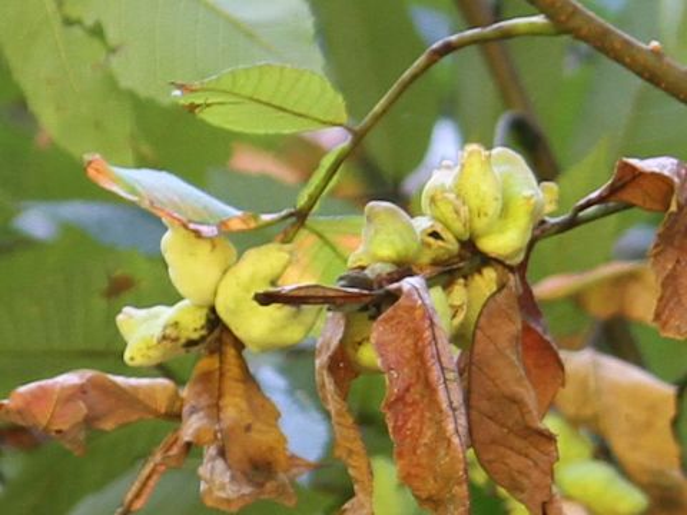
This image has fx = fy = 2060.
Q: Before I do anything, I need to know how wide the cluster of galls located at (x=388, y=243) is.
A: 0.033 meters
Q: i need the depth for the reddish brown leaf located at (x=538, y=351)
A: 0.431 meters
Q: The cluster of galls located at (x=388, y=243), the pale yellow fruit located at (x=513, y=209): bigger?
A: the cluster of galls
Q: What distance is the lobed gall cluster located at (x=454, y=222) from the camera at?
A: 0.416 meters
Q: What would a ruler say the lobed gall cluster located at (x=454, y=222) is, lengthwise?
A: 0.048 meters
